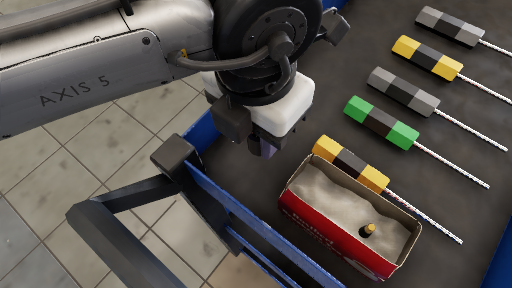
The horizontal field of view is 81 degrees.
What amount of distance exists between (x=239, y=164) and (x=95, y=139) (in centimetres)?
120.0

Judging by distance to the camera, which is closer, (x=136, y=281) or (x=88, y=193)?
(x=136, y=281)

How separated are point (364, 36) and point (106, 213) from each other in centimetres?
47.3

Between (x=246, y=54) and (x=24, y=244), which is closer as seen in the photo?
(x=246, y=54)

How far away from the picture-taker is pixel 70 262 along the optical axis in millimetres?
1133

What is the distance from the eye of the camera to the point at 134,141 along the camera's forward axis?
1.36 metres

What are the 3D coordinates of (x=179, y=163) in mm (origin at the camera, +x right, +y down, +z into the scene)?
(-88, 22, 344)

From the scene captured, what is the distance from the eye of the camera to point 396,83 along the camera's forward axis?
432 mm

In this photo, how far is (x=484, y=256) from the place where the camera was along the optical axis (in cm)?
34.7

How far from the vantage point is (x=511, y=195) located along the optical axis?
378 mm

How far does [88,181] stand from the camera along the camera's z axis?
1.28 meters

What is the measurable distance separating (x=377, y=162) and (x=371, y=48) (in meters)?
0.21

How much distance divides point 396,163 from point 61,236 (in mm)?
1274

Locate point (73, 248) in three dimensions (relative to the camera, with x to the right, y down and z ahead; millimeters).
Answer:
(-703, 402, 1157)

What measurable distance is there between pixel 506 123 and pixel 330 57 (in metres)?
0.27

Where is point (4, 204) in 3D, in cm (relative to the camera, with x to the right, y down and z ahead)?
(-104.9, 25.2, 125.3)

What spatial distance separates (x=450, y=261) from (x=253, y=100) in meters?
0.30

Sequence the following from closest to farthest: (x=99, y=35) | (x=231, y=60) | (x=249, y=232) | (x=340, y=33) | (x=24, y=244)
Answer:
(x=99, y=35) < (x=231, y=60) < (x=340, y=33) < (x=249, y=232) < (x=24, y=244)

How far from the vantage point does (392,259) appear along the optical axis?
1.039ft

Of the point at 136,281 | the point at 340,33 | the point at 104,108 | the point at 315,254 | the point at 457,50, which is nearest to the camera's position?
the point at 136,281

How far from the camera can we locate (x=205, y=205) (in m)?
0.48

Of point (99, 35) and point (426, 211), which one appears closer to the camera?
point (99, 35)

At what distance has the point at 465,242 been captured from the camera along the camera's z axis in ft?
1.17
